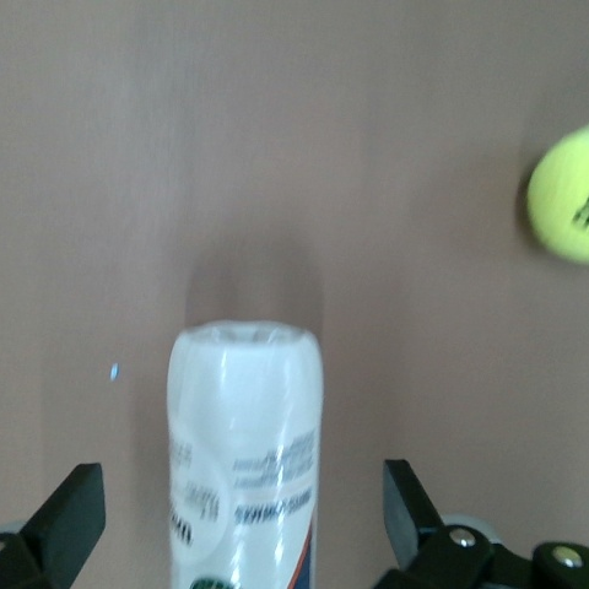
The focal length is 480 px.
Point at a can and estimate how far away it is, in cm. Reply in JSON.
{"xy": [246, 381], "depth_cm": 20.5}
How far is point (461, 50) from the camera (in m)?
0.261
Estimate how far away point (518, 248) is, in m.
0.277
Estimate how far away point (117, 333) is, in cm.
25.9
